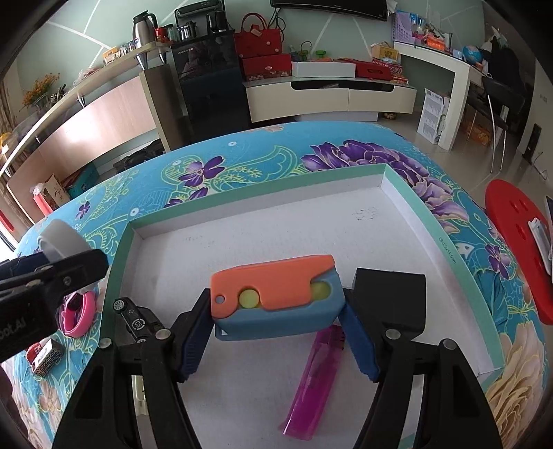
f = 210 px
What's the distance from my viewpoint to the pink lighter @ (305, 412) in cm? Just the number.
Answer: 9.3
